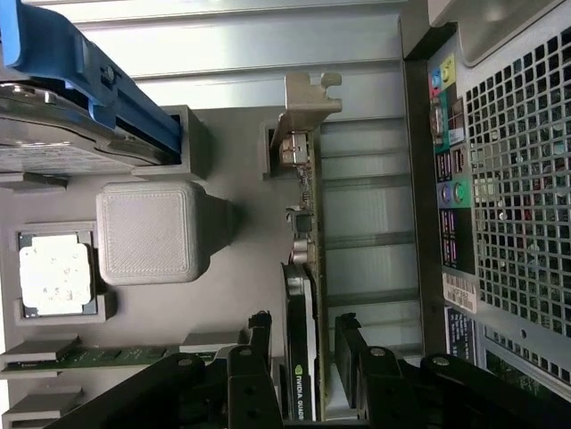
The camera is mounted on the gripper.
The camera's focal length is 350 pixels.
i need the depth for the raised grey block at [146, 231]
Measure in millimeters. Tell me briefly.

Estimated at 95 millimeters.

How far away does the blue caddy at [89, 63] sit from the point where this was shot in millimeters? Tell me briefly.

Depth: 97 millimeters.

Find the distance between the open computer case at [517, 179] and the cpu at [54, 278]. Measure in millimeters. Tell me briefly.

Best guess: 259 millimeters.

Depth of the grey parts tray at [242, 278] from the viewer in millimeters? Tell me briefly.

Estimated at 237 millimeters.

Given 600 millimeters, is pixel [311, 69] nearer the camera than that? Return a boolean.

true

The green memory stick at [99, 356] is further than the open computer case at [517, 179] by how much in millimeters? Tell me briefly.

Roughly 71 millimeters farther from the camera.

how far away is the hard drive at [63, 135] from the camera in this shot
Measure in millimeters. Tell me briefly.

Somewhere near 119 millimeters.

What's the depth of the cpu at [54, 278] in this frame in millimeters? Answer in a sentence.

The camera is 218 millimeters from the cpu at [54, 278].

